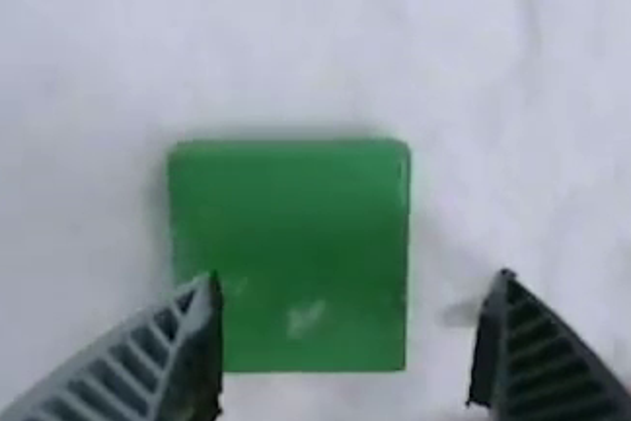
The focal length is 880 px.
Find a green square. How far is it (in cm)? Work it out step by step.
Pixel: (291, 252)
Edge pixels: (170, 254), (408, 254)
Apparent size = 408 - 170 = 238 px
Actual size ≈ 3.7 cm
Distance = focal length · actual size / apparent size = 880 · 3.7 / 238 = 13.7 cm
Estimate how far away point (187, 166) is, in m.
0.13
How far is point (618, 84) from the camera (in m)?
0.14
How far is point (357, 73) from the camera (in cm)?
13.6
